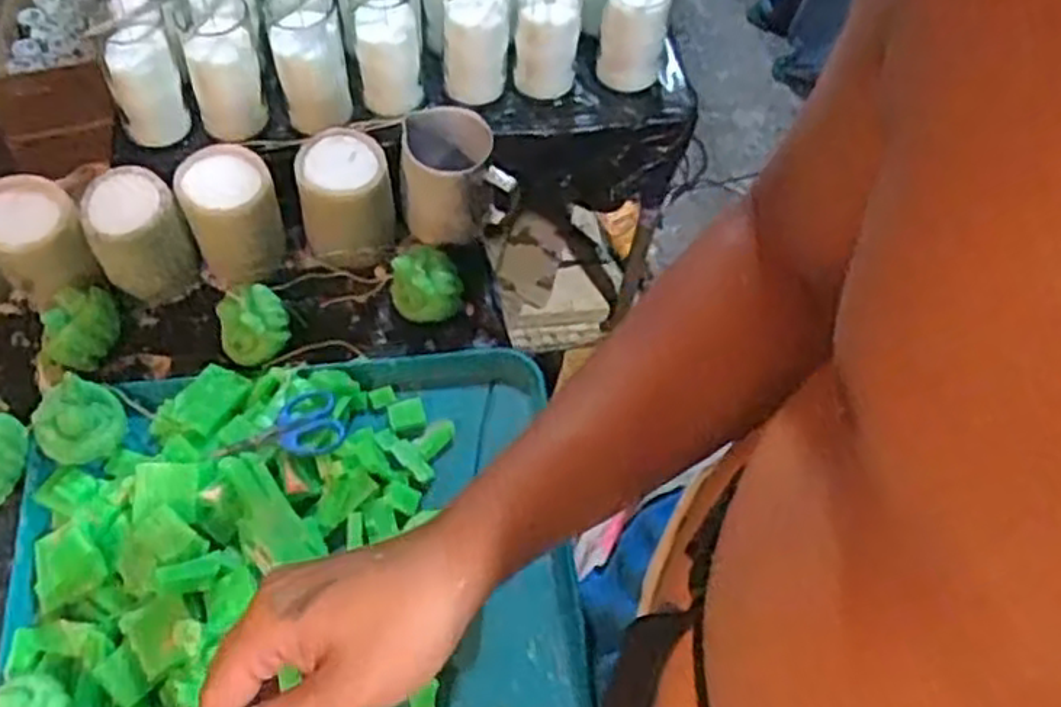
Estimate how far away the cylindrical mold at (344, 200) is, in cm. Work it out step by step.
Edges: (334, 128), (358, 271)
Actual size parallel to the image plane ≈ 13.5 cm
Size in pixels = √((358 − 334)² + (271 − 128)²) = 145 px
Focal length ≈ 910 px
Distance from the camera = focal length × actual size ÷ size in pixels = 910 × 13.5 ÷ 145 = 84.7 cm
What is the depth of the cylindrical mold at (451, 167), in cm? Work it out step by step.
Edges: (447, 105), (444, 247)
Actual size parallel to the image plane ≈ 13.6 cm
Size in pixels = √((447 − 444)² + (247 − 105)²) = 142 px
Distance from the camera = focal length × actual size ÷ size in pixels = 910 × 13.6 ÷ 142 = 87.2 cm
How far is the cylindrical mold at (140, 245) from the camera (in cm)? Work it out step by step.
Edges: (108, 170), (168, 304)
Actual size parallel to the image plane ≈ 13.4 cm
Size in pixels = √((168 − 108)² + (304 − 170)²) = 147 px
Distance from the camera = focal length × actual size ÷ size in pixels = 910 × 13.4 ÷ 147 = 83.0 cm
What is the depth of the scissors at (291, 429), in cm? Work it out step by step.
Edges: (223, 459), (323, 391)
Actual size parallel to the image plane ≈ 10.0 cm
Size in pixels = √((323 − 223)² + (459 − 391)²) = 121 px
Distance from the camera = focal length × actual size ÷ size in pixels = 910 × 10.0 ÷ 121 = 75.2 cm
